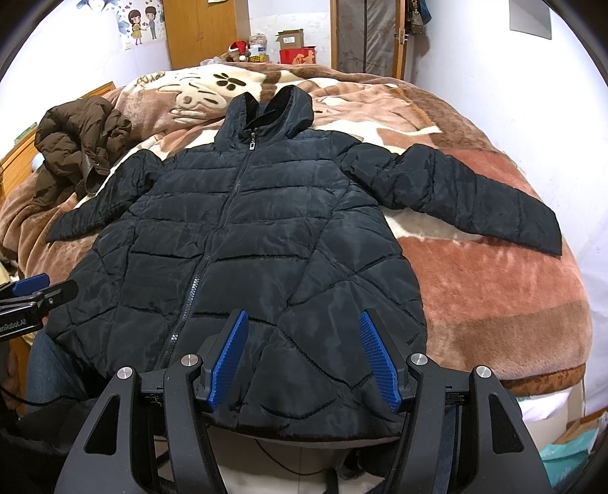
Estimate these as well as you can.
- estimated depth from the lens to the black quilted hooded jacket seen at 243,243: 28.7 cm.
